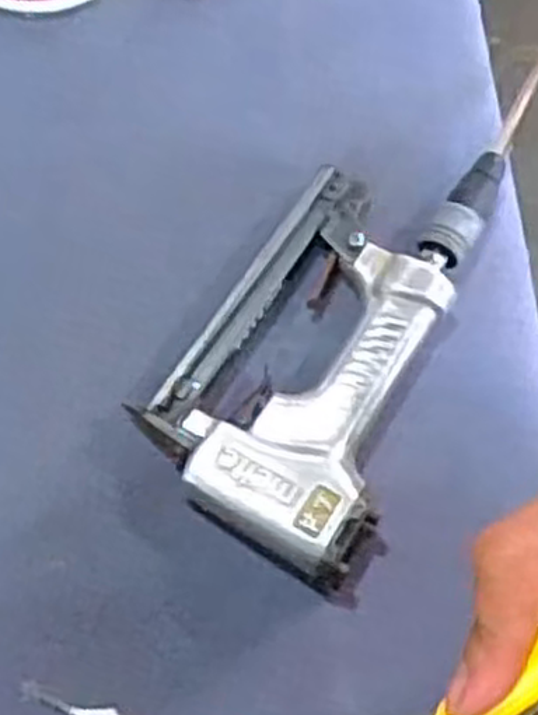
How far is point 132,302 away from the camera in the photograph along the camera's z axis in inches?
22.32

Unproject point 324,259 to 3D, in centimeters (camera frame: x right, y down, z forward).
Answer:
(3.0, -5.3, 56.2)

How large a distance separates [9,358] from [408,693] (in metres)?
0.27

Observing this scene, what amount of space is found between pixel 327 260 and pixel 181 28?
178mm

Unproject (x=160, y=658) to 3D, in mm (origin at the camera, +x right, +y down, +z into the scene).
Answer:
(-53, 147, 505)

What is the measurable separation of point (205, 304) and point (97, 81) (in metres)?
0.16

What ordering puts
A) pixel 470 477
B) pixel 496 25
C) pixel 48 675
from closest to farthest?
pixel 48 675 < pixel 470 477 < pixel 496 25

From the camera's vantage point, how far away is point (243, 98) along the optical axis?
61.0cm

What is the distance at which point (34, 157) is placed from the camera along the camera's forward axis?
593 millimetres

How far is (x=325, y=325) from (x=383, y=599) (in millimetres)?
148

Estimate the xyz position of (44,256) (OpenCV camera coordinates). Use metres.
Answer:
(-0.125, -0.056, 0.575)

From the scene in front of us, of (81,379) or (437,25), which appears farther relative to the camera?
(437,25)

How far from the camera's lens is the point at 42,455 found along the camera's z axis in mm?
537

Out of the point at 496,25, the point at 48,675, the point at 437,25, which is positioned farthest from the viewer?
the point at 496,25

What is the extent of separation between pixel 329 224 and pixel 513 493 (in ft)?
0.58

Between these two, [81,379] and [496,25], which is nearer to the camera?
[81,379]

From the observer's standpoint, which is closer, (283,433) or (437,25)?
(283,433)

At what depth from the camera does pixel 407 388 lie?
55.7 cm

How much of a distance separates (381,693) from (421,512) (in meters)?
0.09

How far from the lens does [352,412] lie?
515mm

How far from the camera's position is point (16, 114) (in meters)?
0.60

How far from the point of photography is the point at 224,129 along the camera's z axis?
1.981 ft

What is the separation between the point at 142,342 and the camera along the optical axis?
0.56 meters
